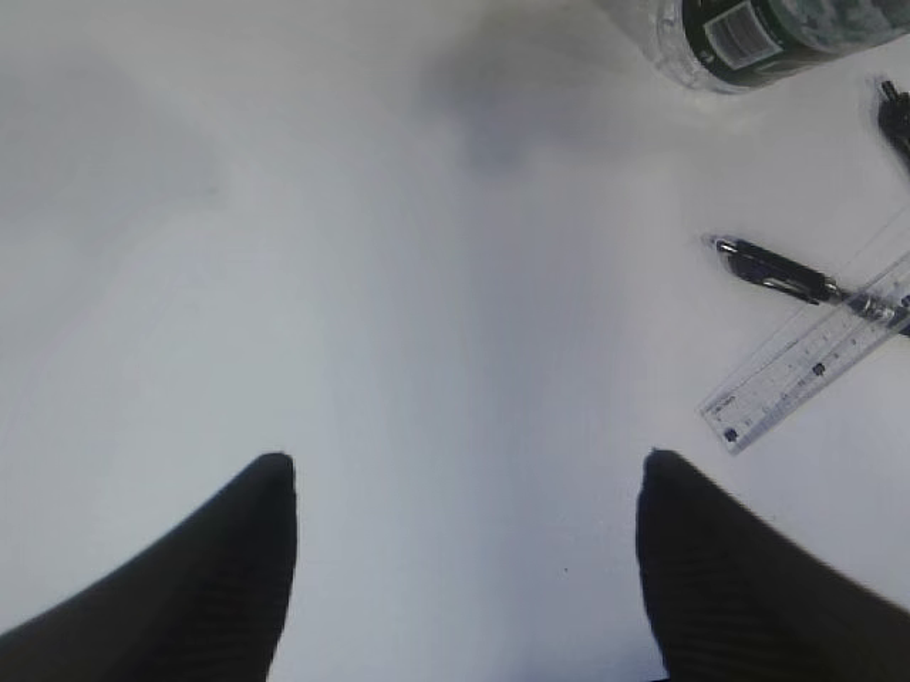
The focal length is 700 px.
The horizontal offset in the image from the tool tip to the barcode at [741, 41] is 10 cm right.
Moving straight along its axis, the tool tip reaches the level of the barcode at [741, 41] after 17 cm.
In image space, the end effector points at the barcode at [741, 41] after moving up.
